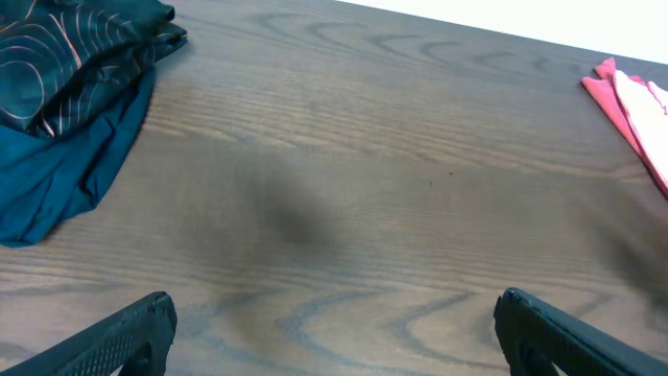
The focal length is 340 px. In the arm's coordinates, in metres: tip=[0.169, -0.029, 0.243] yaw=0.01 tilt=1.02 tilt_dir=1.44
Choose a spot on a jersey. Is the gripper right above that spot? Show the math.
Jersey: at (57, 63)
Going straight down, the gripper lands at: (271, 368)
Error right in the picture ~ -0.217 m
Error up in the picture ~ 0.223 m
Picture right, in the arm's axes = (cos(yaw), sin(yaw)) = (cos(0.01), sin(0.01)) = (1.000, 0.010)
Picture up, in the arm's axes = (-sin(yaw), cos(yaw)) = (-0.010, 1.000)
Move = error right * picture right + error up * picture up = -0.217 * (1.000, 0.010) + 0.223 * (-0.010, 1.000) = (-0.219, 0.221) m
Target = tip + move = (0.169, -0.029) + (-0.219, 0.221) = (-0.050, 0.192) m
Length of the move = sqrt((-0.219)**2 + 0.221**2) = 0.311 m
Lined up (within 0.02 m)? 0.311 >= 0.02, so no
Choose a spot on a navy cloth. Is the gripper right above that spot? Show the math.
Navy cloth: at (63, 171)
Going straight down, the gripper lands at: (271, 368)
Error right in the picture ~ -0.218 m
Error up in the picture ~ 0.159 m
Picture right, in the arm's axes = (cos(yaw), sin(yaw)) = (cos(0.01), sin(0.01)) = (1.000, 0.010)
Picture up, in the arm's axes = (-sin(yaw), cos(yaw)) = (-0.010, 1.000)
Move = error right * picture right + error up * picture up = -0.218 * (1.000, 0.010) + 0.159 * (-0.010, 1.000) = (-0.220, 0.157) m
Target = tip + move = (0.169, -0.029) + (-0.220, 0.157) = (-0.051, 0.128) m
Length of the move = sqrt((-0.220)**2 + 0.157**2) = 0.270 m
Lined up (within 0.02 m)? 0.270 >= 0.02, so no
